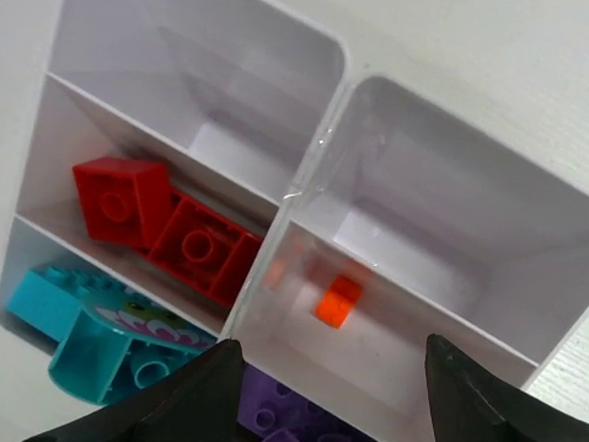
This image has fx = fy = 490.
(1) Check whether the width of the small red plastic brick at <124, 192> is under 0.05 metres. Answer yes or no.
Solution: Yes.
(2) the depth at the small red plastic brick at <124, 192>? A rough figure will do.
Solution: Approx. 0.19 metres.
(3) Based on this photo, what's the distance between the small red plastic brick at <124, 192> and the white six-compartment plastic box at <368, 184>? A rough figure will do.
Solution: Approx. 0.11 metres.
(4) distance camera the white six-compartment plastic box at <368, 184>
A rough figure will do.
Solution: Approx. 0.24 metres.
